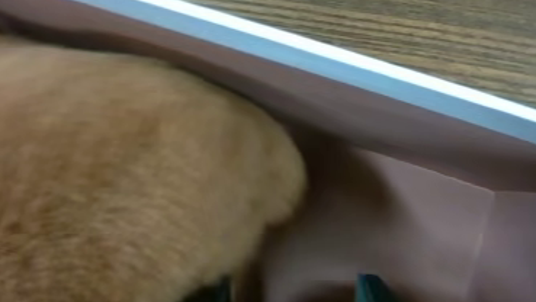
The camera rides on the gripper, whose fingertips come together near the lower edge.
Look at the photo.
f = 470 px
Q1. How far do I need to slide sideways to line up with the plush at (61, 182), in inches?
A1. Left: 1.6 in.

